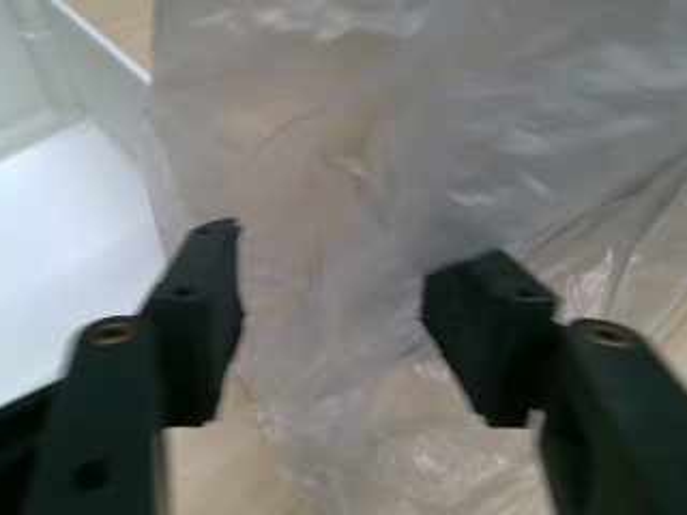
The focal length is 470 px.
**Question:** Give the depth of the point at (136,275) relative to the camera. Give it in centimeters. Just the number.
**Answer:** 23.2

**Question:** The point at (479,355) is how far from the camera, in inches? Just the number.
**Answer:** 3.4

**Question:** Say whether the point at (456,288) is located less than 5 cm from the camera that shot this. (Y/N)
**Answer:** N

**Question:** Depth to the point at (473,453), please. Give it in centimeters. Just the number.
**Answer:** 19.2

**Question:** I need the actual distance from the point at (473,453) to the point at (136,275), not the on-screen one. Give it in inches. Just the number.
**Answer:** 7.0

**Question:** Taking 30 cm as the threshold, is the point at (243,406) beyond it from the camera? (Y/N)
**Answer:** N

